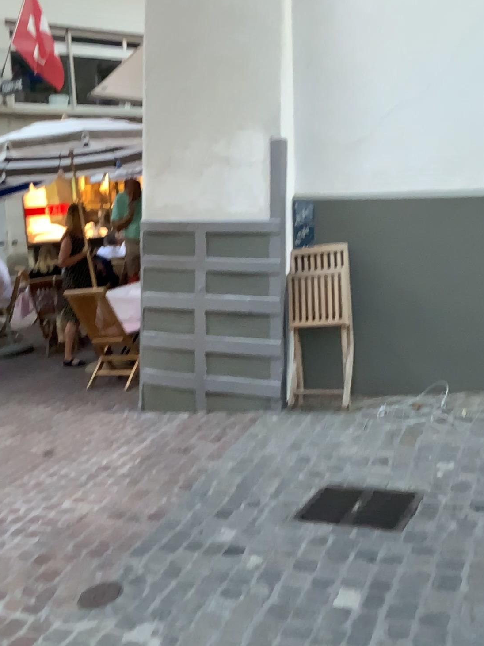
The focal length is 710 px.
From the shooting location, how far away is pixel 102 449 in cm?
459

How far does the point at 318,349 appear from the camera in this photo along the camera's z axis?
462 cm

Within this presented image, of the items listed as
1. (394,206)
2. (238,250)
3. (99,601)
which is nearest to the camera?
(99,601)

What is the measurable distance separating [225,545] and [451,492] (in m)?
1.05

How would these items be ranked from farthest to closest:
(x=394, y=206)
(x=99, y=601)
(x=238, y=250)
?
(x=238, y=250) > (x=394, y=206) > (x=99, y=601)

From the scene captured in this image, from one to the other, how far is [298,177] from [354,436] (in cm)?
170

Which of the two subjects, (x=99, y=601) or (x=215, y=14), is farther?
(x=215, y=14)

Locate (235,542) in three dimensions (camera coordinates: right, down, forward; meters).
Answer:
(-0.03, 0.95, 3.08)

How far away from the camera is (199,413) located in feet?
16.2

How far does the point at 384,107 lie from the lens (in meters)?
4.26

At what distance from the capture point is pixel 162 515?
3463 millimetres

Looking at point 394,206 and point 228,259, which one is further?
point 228,259

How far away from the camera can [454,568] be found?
2.60 metres

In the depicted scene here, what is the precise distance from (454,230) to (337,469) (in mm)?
1589

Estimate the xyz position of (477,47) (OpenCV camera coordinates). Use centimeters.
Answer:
(132, -154, 395)

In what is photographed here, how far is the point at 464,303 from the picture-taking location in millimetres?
4229

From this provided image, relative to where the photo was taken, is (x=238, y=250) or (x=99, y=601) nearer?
(x=99, y=601)

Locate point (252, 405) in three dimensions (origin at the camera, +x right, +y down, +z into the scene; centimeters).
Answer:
(7, 56, 477)

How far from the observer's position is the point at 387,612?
7.90ft

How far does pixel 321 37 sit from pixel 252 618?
338 centimetres

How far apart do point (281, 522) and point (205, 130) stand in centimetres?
264

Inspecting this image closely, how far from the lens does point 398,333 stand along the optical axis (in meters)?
4.46

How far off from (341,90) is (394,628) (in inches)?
125
